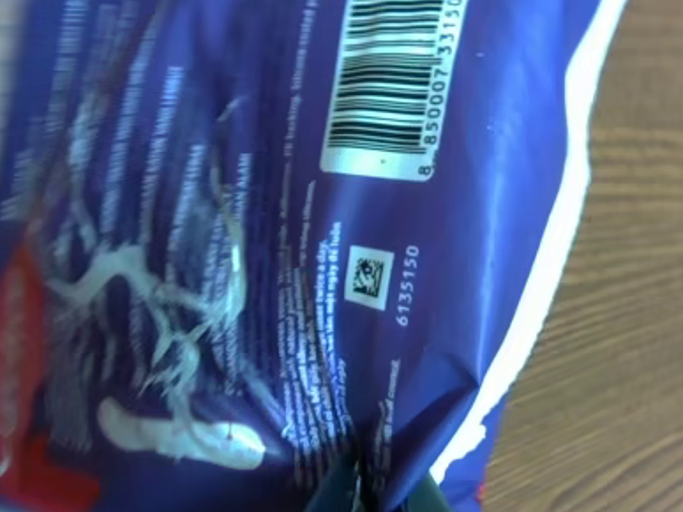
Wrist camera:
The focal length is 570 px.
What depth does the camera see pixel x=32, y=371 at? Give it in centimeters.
Roughly 14.5 centimeters from the viewpoint.

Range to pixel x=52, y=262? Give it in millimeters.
It's 148 millimeters away.

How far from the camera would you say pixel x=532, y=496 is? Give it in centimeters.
Close to 24.3 centimeters.

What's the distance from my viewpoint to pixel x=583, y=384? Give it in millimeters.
Somewhere near 259 millimeters.

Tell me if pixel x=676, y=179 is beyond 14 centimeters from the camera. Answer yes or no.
yes

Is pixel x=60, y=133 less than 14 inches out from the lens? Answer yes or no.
yes

